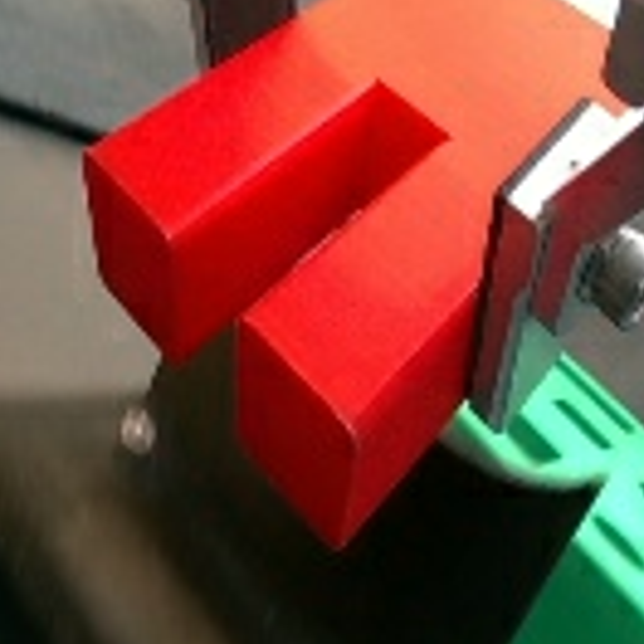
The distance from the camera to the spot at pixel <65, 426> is 19.8 centimeters.
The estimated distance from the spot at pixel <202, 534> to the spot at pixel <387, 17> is 10.6 centimeters.
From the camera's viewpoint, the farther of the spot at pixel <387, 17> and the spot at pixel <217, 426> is the spot at pixel <217, 426>.
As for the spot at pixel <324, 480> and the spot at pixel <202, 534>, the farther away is the spot at pixel <202, 534>.
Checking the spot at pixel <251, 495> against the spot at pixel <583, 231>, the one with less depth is the spot at pixel <583, 231>.
